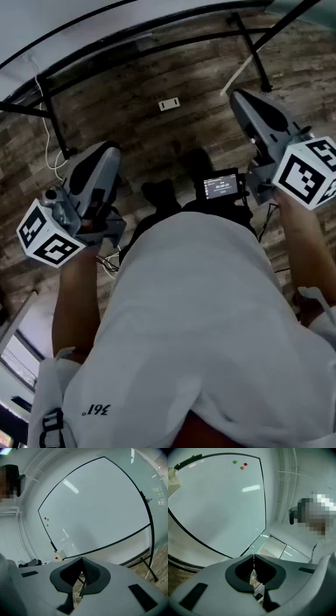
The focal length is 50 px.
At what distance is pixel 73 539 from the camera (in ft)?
1.719

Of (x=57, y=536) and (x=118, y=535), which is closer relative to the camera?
(x=118, y=535)

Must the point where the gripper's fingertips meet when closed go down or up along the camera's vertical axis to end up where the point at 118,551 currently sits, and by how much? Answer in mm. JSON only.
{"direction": "down", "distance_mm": 181}

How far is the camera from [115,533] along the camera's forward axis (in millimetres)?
388

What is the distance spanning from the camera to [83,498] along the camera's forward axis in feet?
1.290

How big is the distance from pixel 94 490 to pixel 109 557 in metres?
0.730

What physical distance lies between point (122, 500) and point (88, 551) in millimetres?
585

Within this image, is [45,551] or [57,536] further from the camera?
[45,551]

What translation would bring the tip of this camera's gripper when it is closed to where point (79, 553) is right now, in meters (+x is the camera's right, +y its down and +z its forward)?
(-0.052, 0.202, 0.450)

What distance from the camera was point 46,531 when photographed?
2.112 feet

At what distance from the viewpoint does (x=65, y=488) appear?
0.408 metres

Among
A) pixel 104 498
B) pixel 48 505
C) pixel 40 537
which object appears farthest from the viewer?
pixel 40 537

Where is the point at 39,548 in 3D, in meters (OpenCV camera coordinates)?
(-1.244, 0.456, 1.071)

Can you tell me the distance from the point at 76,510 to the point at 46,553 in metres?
1.284

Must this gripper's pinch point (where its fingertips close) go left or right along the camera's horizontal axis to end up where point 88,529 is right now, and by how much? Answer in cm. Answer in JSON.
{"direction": "right", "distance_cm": 4.6}

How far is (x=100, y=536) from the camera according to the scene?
0.435 meters

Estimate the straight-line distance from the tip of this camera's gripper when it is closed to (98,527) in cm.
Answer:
35.3

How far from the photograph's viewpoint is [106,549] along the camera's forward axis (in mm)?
524

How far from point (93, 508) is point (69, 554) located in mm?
596

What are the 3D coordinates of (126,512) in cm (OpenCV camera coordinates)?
(35.4, -15.9, 32.0)

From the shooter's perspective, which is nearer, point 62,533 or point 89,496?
point 89,496

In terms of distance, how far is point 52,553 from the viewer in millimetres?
895

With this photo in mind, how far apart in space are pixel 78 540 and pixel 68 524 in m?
0.199

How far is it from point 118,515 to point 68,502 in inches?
18.84

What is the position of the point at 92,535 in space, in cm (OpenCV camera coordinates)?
(8.3, 2.9, 45.1)

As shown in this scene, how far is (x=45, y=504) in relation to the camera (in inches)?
20.71

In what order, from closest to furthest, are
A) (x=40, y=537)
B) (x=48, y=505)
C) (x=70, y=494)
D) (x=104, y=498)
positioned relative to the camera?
(x=104, y=498)
(x=70, y=494)
(x=48, y=505)
(x=40, y=537)
